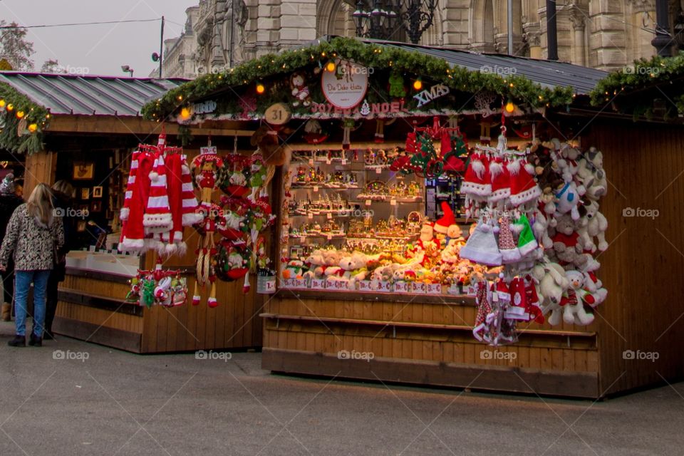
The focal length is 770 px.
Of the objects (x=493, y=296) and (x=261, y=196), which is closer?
(x=493, y=296)

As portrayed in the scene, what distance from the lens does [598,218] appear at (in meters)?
7.37

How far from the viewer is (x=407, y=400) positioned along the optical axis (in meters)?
8.07

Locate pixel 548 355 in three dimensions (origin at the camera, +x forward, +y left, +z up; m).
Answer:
(8.16, -2.19, -1.35)

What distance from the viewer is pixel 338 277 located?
30.6 ft

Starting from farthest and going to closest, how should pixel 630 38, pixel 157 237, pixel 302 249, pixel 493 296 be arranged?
pixel 630 38 > pixel 302 249 > pixel 157 237 > pixel 493 296

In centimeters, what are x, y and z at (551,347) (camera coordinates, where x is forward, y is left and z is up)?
(816, -223, -127)

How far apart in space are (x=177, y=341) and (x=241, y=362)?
107 cm

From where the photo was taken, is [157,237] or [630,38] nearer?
[157,237]

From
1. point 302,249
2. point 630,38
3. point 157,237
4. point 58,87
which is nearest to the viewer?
point 157,237

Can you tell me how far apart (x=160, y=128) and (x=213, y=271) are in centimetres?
281

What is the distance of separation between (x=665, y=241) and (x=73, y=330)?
8.63 m

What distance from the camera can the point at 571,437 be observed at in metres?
6.65

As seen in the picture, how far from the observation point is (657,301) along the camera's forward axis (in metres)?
8.87

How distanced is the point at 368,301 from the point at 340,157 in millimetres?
2305

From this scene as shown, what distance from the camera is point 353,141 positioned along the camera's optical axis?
1006 cm

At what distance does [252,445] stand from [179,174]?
325cm

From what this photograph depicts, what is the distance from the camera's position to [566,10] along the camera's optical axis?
1981 centimetres

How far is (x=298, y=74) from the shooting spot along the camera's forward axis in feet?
27.4

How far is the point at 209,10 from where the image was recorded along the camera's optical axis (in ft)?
138

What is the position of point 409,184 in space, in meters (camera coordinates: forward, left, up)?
(10.39, -0.91, 0.58)

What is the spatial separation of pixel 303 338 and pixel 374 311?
97 centimetres

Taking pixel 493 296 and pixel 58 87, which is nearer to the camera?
pixel 493 296
